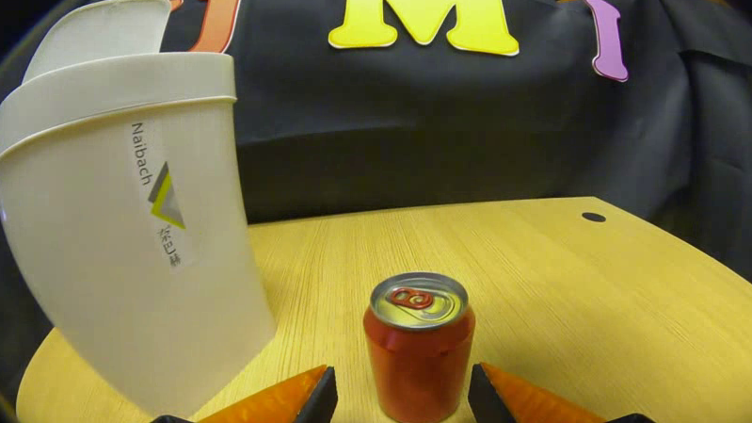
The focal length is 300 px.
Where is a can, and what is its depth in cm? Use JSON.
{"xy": [421, 320], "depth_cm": 13.7}
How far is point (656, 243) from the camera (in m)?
0.46
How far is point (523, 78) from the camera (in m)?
0.45
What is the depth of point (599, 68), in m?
0.44
